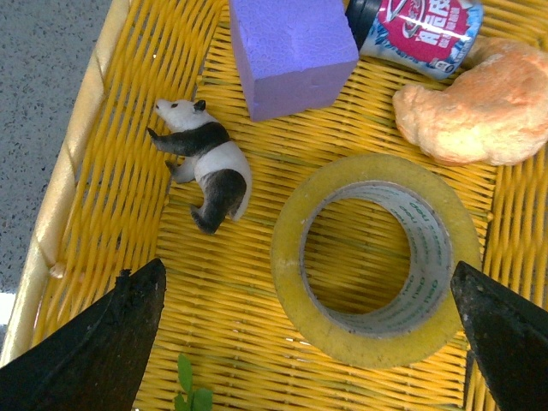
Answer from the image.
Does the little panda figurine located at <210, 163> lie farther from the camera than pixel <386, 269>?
No.
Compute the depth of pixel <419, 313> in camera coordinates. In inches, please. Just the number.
7.0
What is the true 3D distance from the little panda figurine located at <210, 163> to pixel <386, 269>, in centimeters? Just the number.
13.0
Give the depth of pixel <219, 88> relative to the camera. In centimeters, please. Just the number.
23.1
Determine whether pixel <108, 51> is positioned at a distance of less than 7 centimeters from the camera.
No.
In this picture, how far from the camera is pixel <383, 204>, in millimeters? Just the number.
217
